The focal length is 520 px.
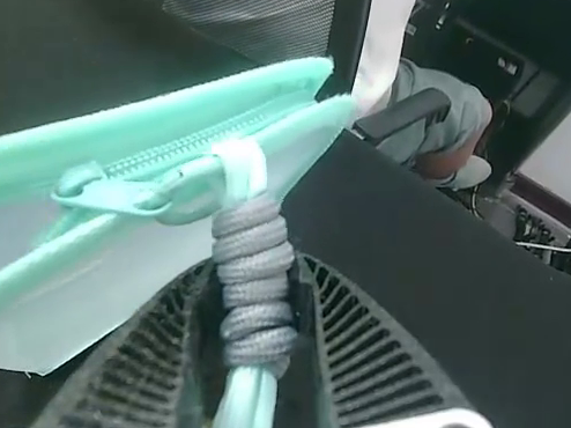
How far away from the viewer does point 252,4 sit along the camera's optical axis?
73.9 centimetres

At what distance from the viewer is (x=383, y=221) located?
440 mm

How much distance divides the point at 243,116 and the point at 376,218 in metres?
0.32

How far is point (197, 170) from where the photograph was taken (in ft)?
0.39

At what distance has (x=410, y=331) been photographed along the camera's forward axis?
37.5cm

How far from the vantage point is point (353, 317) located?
108mm

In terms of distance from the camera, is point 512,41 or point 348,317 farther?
point 512,41

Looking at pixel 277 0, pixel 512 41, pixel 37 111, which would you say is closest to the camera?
pixel 37 111

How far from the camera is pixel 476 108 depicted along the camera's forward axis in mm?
1255

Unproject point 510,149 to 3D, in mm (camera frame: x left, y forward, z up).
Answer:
(-930, 2152, 266)

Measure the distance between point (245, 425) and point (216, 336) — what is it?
0.02m

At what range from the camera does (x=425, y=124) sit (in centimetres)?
103.2

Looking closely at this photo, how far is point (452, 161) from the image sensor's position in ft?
4.59

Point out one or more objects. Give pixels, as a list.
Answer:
- cord (251, 263)

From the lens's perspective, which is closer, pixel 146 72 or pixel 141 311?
pixel 141 311

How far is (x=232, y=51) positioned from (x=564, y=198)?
6.468 feet

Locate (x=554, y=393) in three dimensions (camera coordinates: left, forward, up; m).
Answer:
(-0.192, 0.376, -0.129)

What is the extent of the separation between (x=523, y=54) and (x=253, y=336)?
82.61 inches
